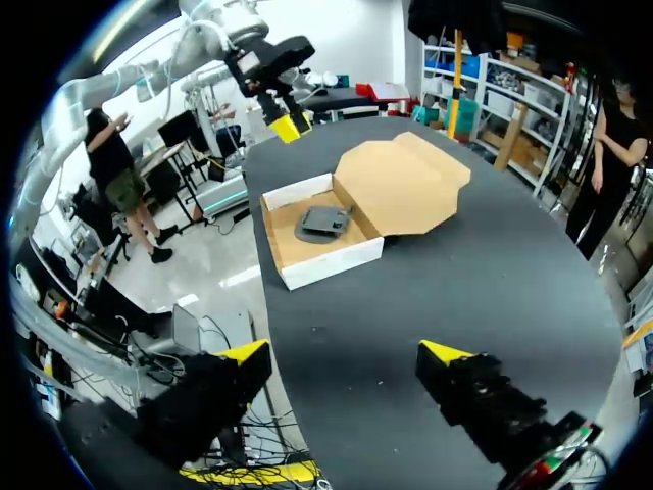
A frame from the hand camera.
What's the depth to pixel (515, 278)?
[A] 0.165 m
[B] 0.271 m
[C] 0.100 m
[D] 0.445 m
B

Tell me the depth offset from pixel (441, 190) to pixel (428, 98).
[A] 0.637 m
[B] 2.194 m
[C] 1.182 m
B

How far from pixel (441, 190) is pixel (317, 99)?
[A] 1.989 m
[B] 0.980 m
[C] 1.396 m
C

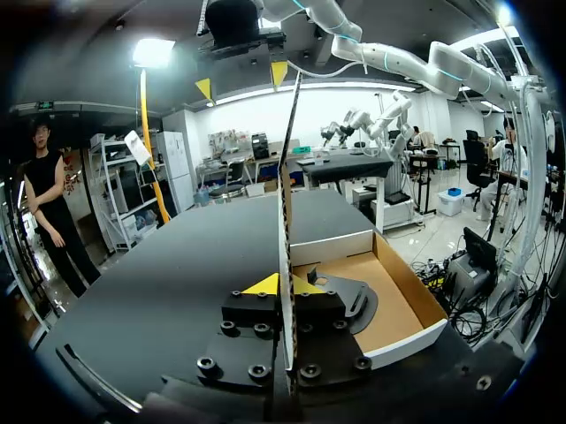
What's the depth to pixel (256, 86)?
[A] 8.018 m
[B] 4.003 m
B

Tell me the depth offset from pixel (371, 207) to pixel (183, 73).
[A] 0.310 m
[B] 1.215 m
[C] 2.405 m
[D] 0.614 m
B

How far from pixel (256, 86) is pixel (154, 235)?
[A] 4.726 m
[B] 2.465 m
A

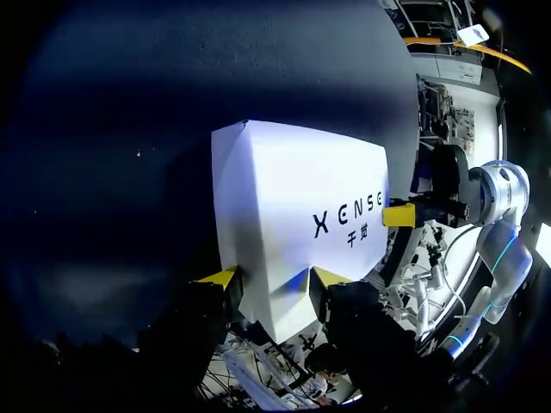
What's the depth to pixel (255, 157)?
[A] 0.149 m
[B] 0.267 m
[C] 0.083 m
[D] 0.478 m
C

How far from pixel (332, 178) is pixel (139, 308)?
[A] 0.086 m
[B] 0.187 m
B

